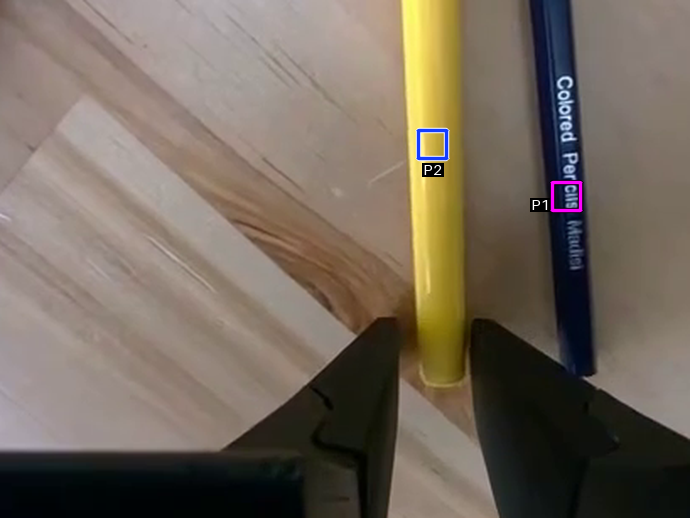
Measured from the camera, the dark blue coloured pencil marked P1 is 4.0 inches away.
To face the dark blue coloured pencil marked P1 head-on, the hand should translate 0.9 inches right and 1.2 inches up.
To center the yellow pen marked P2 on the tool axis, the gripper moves 0.1 inches left and 1.6 inches up.
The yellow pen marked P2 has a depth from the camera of 3.8 inches.
